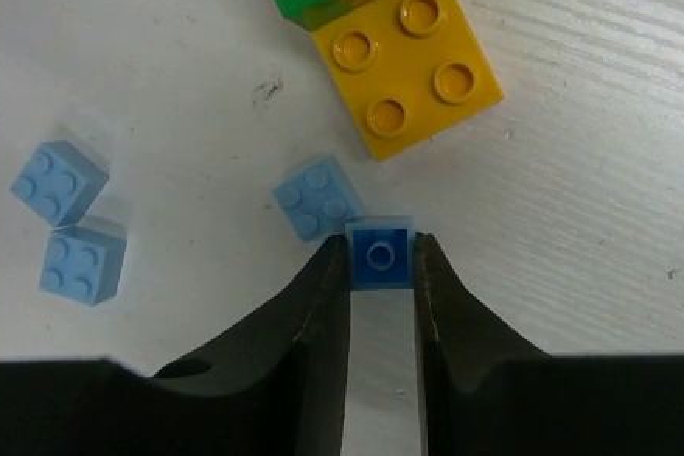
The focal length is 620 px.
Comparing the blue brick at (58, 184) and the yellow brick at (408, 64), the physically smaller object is the blue brick.
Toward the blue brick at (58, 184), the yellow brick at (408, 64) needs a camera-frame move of 9 centimeters to the left, 3 centimeters down and 2 centimeters forward.
